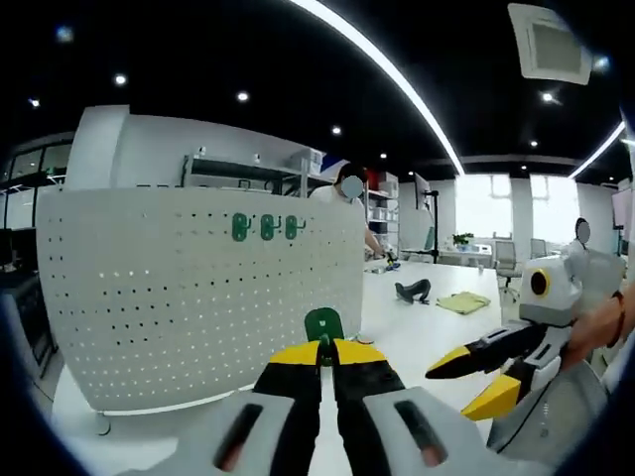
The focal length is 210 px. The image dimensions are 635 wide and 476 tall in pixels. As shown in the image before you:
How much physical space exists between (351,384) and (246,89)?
10.053 ft

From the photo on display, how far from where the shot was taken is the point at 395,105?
2618 mm

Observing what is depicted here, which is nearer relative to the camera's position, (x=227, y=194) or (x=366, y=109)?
(x=227, y=194)

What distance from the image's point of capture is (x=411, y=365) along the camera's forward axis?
0.404 meters

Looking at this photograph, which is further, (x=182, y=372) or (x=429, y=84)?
(x=429, y=84)

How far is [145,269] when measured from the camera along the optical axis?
8.32 inches

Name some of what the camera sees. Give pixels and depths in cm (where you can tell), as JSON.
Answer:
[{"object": "yellow-green cloth", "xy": [461, 302], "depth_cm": 73.5}, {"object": "person", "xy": [348, 189]}, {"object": "green hook assembly", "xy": [322, 323], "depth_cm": 13.9}, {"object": "white perforated mounting plate", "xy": [198, 288], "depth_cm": 27.2}, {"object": "white table", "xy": [428, 337], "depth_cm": 52.4}]

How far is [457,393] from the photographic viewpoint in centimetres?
26.9

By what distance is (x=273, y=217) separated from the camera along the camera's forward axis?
36.1 centimetres

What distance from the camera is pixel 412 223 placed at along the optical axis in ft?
17.261

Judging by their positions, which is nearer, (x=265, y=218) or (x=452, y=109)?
(x=265, y=218)

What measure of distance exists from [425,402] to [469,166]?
5.997 meters

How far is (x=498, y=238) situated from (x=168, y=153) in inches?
261.87

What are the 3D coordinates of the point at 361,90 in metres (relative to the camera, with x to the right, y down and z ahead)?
(0.542, -2.119, 2.324)

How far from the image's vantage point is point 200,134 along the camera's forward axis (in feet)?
7.187

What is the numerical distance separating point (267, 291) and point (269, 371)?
0.301m

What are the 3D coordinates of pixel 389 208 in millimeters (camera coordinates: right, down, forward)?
(1626, -835, 4895)

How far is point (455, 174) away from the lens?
4.732 m
